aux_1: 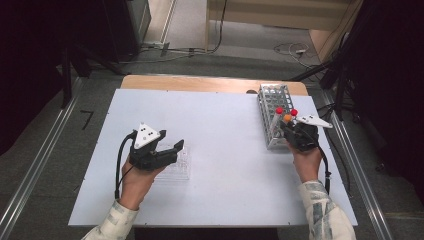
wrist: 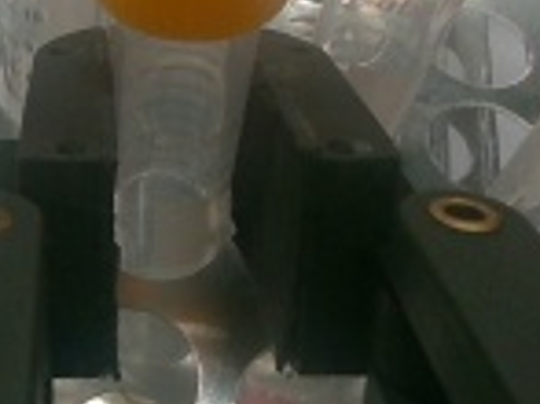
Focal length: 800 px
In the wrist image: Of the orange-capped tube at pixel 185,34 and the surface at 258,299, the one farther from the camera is the surface at 258,299.
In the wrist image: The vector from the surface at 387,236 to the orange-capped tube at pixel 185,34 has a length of 3 cm.
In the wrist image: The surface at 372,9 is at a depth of 9 cm.
